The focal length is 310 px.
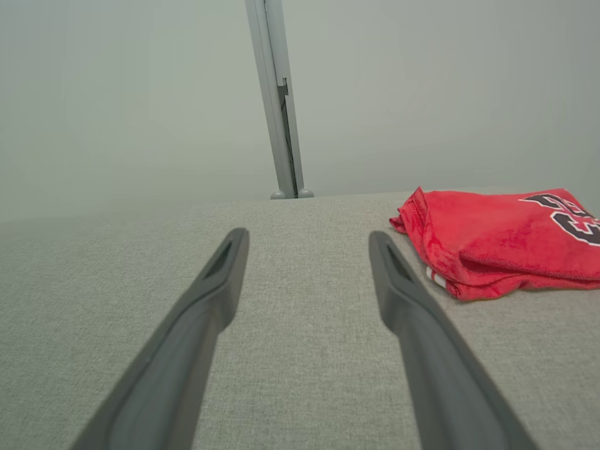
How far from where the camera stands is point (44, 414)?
21.3 cm

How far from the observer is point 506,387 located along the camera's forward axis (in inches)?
7.39

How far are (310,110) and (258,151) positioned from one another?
0.155 metres

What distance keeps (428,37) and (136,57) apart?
0.592 metres

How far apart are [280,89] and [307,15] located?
0.146 m

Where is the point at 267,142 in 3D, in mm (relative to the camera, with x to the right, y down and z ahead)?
(-77, -191, 707)

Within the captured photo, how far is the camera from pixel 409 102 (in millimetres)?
620

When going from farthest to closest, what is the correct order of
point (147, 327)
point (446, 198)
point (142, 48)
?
1. point (142, 48)
2. point (446, 198)
3. point (147, 327)

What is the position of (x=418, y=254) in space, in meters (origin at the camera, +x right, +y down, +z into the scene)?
(0.119, 0.030, 0.303)

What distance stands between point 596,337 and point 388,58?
557 mm

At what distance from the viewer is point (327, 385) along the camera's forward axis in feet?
0.668

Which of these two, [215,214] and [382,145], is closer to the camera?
[215,214]

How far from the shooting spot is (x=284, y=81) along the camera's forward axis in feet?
2.086

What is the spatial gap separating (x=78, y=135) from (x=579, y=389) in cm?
97.8

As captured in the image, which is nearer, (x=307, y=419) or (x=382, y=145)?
(x=307, y=419)

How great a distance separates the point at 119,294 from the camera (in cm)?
30.8

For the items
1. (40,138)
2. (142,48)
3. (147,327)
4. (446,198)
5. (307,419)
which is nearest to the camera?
(307,419)

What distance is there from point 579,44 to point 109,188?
3.626 ft

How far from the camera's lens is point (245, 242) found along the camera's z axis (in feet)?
0.332

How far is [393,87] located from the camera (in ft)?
1.997

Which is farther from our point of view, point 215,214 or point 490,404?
point 215,214

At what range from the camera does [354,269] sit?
295 mm

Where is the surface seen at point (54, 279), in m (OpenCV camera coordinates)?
(-0.277, 0.062, 0.346)
